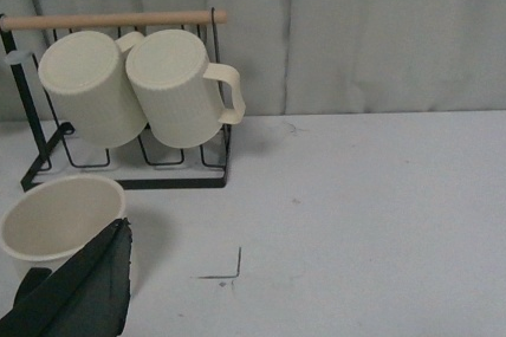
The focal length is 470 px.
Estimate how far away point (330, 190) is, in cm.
51.6
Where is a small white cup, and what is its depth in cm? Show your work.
Pixel: (82, 69)
Edge pixels: (89, 30), (94, 143)
Apparent size = √((94 − 89)² + (143 − 30)²) = 113 px
True size ≈ 10.8 cm
Depth = focal length × true size / apparent size = 470 × 10.8 / 113 = 44.9 cm
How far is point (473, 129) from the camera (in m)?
0.611
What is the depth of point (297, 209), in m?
0.491
